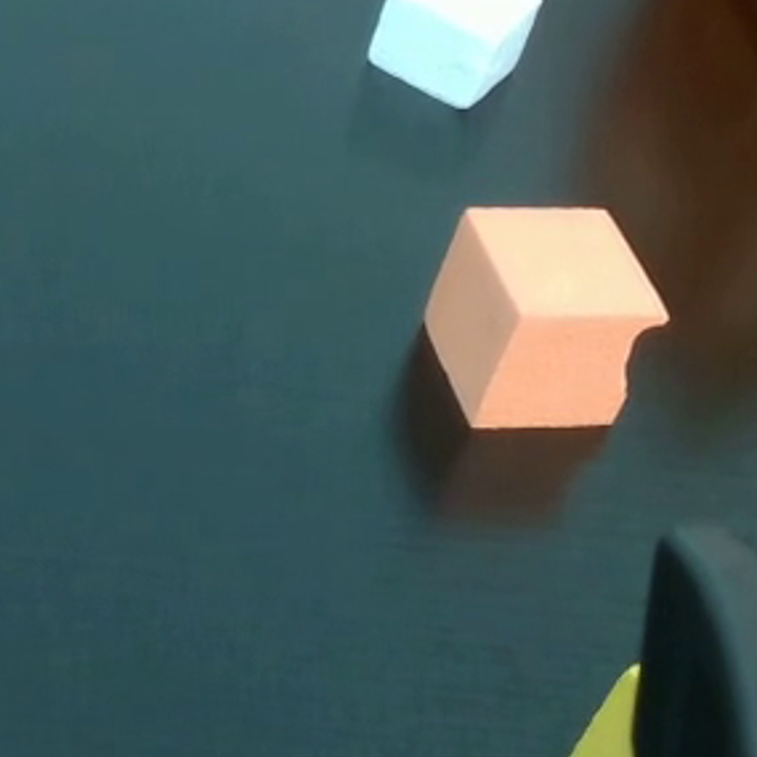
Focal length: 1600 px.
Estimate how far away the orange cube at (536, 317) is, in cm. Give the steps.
Real span: about 5.9 cm
Edge pixels: (426, 317), (668, 317)
Apparent span = 668 - 426 = 242 px
Distance = focal length * real span / apparent span = 1600 * 5.9 / 242 = 39.0 cm
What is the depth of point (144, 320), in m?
0.387
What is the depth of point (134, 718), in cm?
30.3
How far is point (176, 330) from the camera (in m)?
0.386
